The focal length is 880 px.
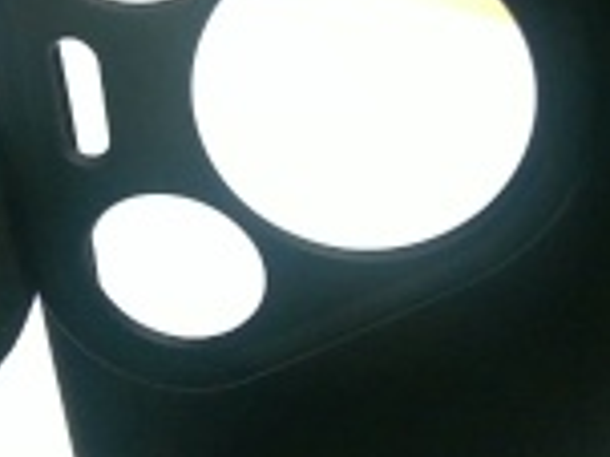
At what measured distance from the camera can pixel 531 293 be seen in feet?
0.279

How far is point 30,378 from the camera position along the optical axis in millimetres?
357

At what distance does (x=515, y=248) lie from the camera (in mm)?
83

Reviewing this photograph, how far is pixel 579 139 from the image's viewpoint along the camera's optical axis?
77mm

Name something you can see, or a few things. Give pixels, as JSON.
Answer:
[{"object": "phone case", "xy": [442, 147]}]

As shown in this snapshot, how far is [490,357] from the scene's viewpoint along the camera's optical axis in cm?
8.9

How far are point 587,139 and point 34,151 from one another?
2.03 inches

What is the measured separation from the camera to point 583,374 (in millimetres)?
90

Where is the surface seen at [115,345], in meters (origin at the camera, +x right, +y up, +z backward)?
(-0.019, -0.012, -0.093)

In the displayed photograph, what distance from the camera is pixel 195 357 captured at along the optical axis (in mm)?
93

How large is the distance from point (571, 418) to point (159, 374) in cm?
4.3

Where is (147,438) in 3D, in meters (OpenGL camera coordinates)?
(-0.017, -0.022, -0.098)

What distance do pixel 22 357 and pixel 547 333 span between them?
311 millimetres

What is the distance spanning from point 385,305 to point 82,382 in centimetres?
3.4

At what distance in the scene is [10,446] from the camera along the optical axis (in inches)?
13.42
